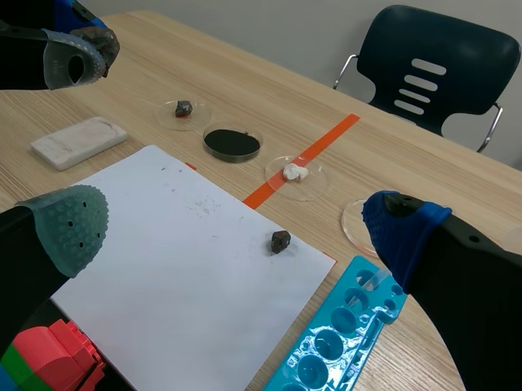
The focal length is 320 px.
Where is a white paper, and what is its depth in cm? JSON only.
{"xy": [183, 299], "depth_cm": 30.1}
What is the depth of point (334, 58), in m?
1.20
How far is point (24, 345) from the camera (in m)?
0.21
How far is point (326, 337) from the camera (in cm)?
22.2
